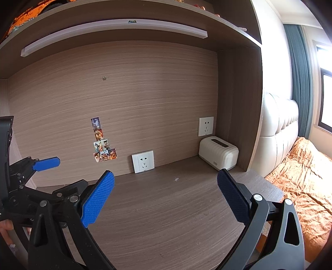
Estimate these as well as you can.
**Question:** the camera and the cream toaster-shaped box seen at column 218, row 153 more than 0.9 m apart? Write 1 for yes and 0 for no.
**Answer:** 0

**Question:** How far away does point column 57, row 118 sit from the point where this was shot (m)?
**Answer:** 0.307 m from the camera.

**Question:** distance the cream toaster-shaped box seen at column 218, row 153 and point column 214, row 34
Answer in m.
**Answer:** approx 0.424 m

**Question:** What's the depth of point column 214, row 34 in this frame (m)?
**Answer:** Looks like 0.271 m.

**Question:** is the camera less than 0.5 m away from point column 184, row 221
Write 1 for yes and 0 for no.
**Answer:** 1

